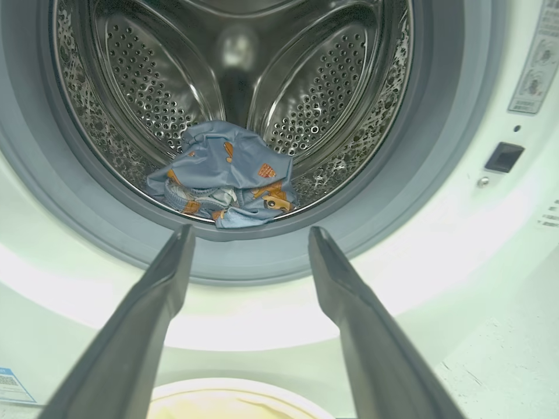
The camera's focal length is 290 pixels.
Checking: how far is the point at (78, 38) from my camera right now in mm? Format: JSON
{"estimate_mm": 395}
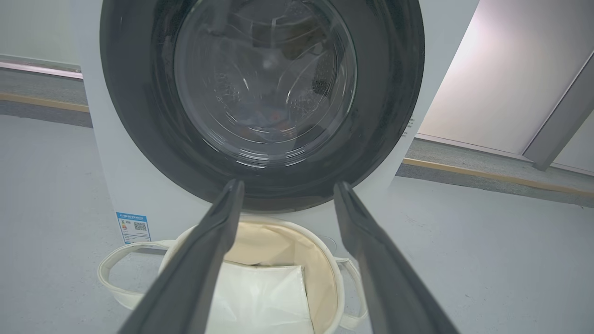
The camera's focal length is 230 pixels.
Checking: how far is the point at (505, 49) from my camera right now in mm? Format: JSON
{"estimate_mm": 1250}
